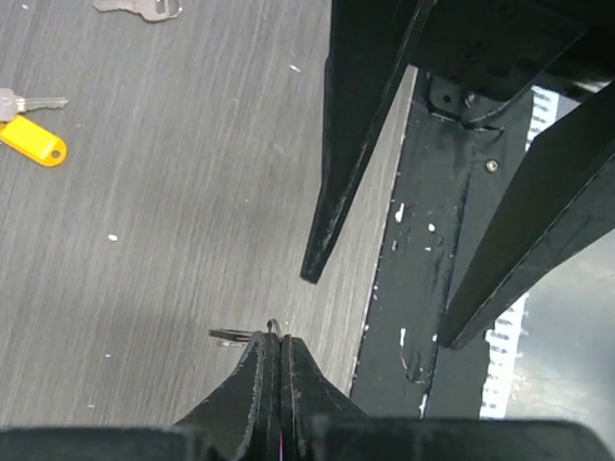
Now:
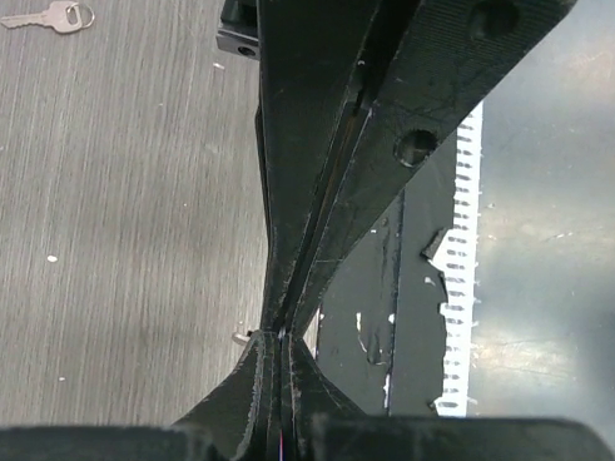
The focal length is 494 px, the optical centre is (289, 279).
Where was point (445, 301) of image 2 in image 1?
[491, 328]
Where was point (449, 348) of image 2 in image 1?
[490, 376]
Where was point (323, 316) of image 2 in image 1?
[368, 327]
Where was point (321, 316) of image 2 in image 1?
[366, 327]
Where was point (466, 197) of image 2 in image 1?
hidden
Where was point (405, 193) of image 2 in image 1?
[463, 216]
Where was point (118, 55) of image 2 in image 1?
[199, 48]
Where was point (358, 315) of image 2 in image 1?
[403, 330]
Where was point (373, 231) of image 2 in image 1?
[428, 248]
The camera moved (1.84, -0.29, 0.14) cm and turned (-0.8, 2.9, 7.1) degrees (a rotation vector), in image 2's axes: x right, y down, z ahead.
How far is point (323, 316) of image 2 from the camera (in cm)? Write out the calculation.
Match in image 1: (368, 327)
Lens distortion: small
With the camera's turn undone = (368, 327) rotated by (0.8, -2.9, -7.1) degrees = (347, 311)
Shift in x = 347 - 323 = 24 px
Pixels from centre = 347 - 289 = 58 px
Depth = (focal length * move right - pixels from centre * move ahead) / shift = (494 * 1.84 - 58 * 0.14) / 24 = (908.96 - 8.12) / 24 = 900.84 / 24 = 37.5 cm
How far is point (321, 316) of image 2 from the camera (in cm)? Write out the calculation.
Match in image 1: (366, 327)
Lens distortion: small
With the camera's turn undone = (366, 327) rotated by (0.8, -2.9, -7.1) degrees = (345, 311)
Shift in x = 345 - 321 = 24 px
Pixels from centre = 345 - 289 = 56 px
Depth = (focal length * move right - pixels from centre * move ahead) / shift = (494 * 1.84 - 56 * 0.14) / 24 = (908.96 - 7.84) / 24 = 901.12 / 24 = 37.5 cm
